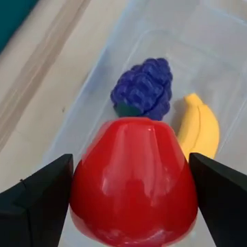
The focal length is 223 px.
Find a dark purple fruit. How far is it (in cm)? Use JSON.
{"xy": [144, 88], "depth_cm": 16.7}
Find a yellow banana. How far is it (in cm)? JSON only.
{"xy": [198, 127], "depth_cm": 17.9}
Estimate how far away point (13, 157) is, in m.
0.22
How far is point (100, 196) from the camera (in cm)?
7.2
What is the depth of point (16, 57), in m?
0.22
